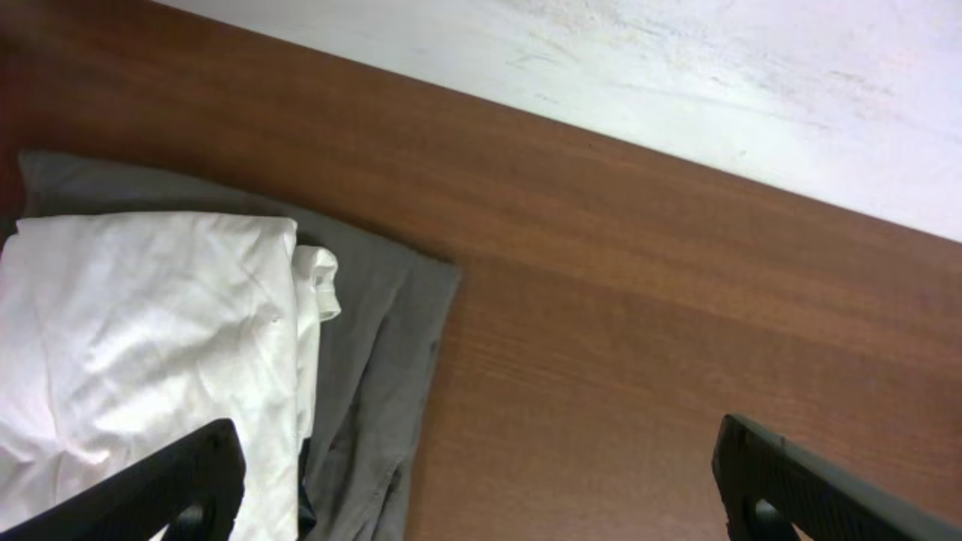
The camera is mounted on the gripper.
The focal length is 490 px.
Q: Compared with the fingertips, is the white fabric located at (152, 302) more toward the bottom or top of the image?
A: top
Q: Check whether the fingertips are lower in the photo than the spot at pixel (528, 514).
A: no
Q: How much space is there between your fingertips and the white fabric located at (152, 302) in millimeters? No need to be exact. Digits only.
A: 272
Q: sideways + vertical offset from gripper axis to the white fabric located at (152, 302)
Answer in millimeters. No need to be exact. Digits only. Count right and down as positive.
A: (-194, 70)
